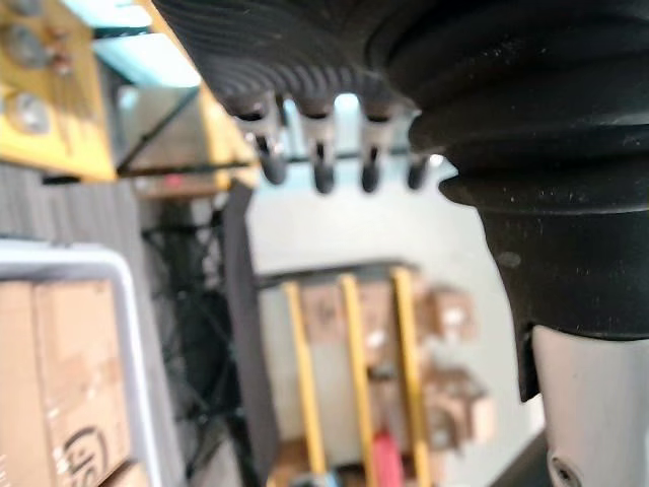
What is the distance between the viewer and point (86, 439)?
343mm

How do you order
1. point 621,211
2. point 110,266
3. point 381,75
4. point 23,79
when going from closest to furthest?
point 621,211 < point 381,75 < point 110,266 < point 23,79

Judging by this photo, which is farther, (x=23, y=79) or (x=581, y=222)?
(x=23, y=79)

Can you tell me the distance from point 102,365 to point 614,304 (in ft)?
1.612

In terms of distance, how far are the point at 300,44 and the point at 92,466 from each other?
48.6cm

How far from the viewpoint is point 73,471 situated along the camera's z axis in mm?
320

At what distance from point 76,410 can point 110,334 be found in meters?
0.093

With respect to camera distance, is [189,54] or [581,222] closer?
[581,222]

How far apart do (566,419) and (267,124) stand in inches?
5.29

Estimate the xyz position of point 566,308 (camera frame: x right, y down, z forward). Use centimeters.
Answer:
(5.1, 1.2, 6.8)

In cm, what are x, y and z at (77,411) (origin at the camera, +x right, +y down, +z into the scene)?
(-29.1, 17.7, 33.7)

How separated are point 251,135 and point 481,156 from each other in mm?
97

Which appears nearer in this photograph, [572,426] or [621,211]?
[621,211]

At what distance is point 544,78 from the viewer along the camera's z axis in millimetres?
48

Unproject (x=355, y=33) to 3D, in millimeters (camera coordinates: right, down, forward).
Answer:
(4, -46, 64)

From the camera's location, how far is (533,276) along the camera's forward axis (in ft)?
0.230

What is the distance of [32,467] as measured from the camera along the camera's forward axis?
0.913ft

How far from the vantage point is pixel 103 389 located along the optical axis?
379 millimetres

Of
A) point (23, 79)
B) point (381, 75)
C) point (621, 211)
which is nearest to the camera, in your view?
point (621, 211)

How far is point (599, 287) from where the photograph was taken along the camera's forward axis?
6.1 centimetres

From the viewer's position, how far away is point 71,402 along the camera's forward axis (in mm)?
332

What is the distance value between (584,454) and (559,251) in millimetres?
56

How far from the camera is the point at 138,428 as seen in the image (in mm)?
427
